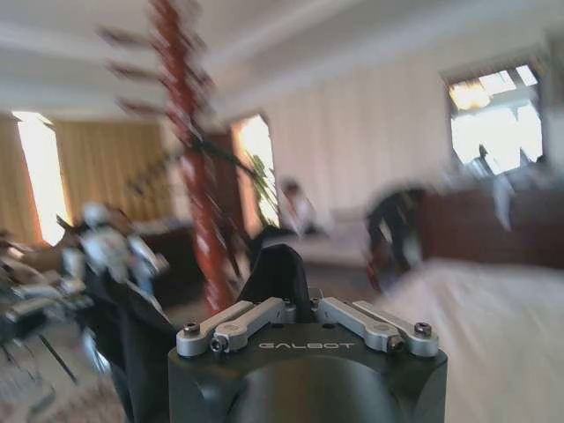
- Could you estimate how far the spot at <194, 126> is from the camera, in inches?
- 36 inches.
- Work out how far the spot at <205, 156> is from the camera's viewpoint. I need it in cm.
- 93 centimetres.
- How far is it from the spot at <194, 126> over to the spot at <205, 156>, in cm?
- 8 centimetres.
